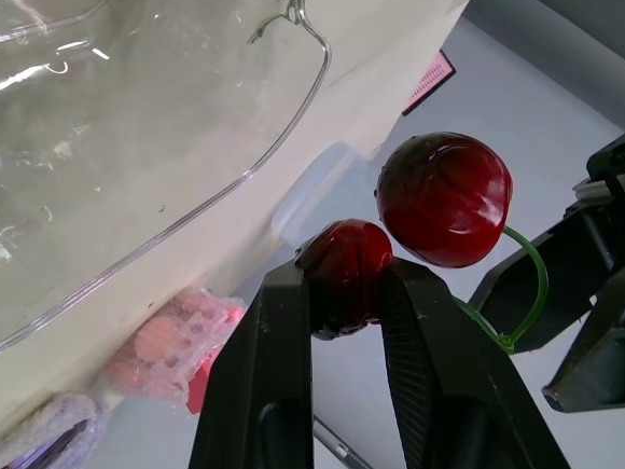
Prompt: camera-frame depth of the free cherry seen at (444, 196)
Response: 8.7 centimetres.

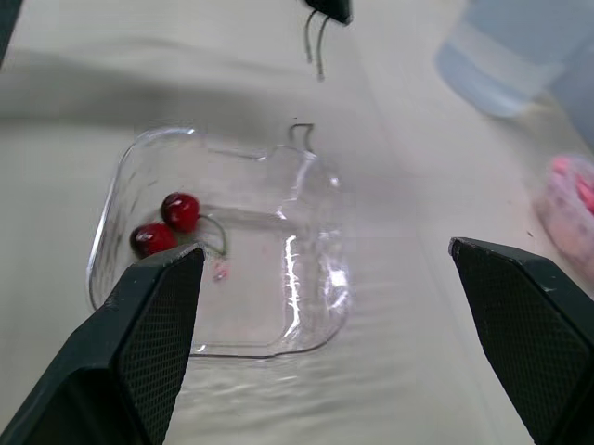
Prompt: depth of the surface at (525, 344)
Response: 7.0 centimetres.

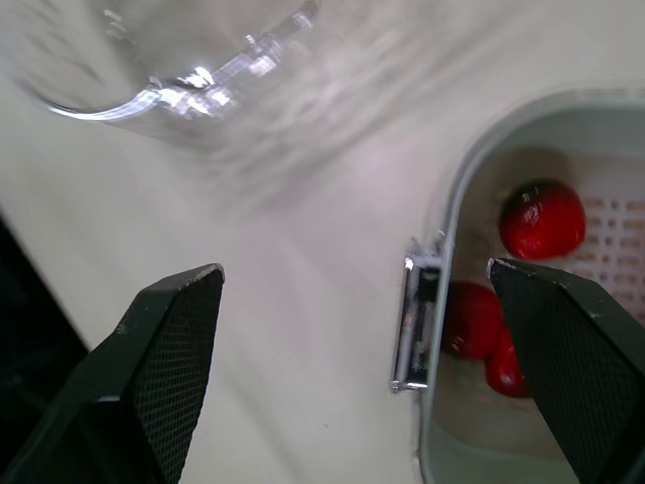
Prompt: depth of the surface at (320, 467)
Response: 21.1 centimetres.

